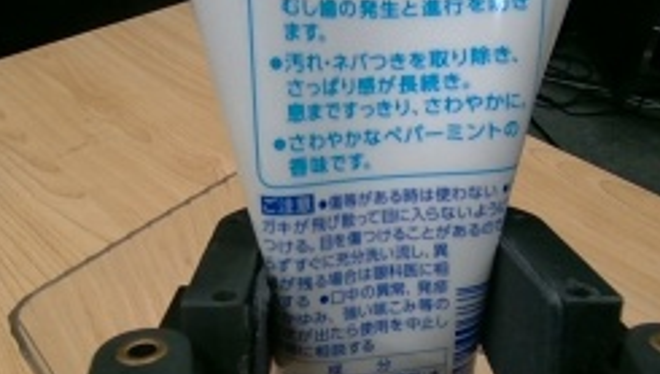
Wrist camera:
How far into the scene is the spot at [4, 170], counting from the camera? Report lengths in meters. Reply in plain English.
From where the picture was taken, the spot at [4, 170] is about 0.348 meters away.
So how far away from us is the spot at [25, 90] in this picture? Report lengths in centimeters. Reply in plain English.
From the lens, the spot at [25, 90] is about 42.2 centimeters away.
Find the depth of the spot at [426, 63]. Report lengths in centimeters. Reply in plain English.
In this image, the depth of the spot at [426, 63] is roughly 7.3 centimeters.
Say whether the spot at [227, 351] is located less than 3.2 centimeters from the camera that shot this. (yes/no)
no
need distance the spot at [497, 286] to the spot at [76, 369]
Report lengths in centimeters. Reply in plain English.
A straight line from the spot at [497, 286] to the spot at [76, 369] would be 11.0 centimeters long.
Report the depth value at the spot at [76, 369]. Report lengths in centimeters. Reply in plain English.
The estimated depth of the spot at [76, 369] from the camera is 14.4 centimeters.
